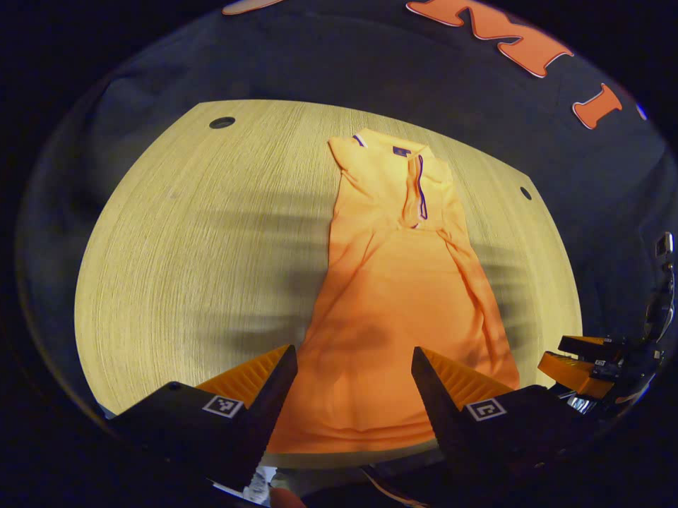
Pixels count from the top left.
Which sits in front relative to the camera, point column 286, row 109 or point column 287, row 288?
Point column 287, row 288.

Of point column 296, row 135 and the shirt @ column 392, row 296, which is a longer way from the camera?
Point column 296, row 135.

